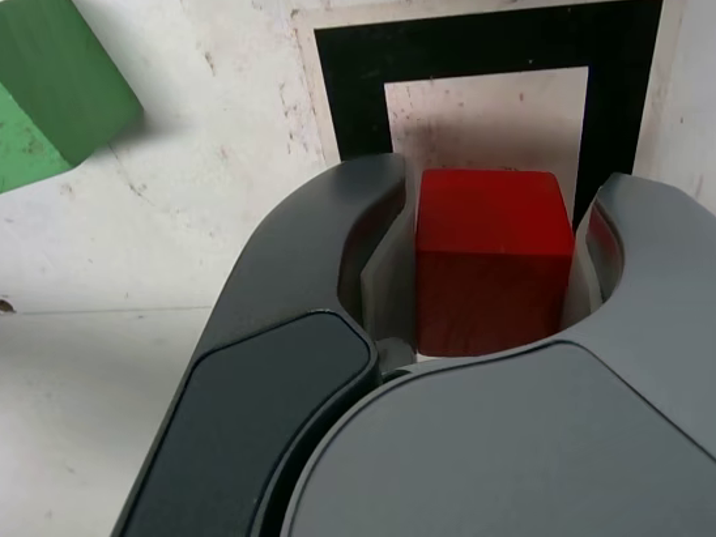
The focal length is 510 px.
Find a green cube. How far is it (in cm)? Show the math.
Position in the image: (55, 96)
Edges: (5, 0), (67, 169)
Size in the image = √((67 - 5)² + (169 - 0)²) = 180 px
Physical size ≈ 4.3 cm
Depth = focal length × physical size / size in the image = 510 × 4.3 / 180 = 12.2 cm
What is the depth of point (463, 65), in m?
0.153
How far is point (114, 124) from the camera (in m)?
0.151
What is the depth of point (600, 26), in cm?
14.4
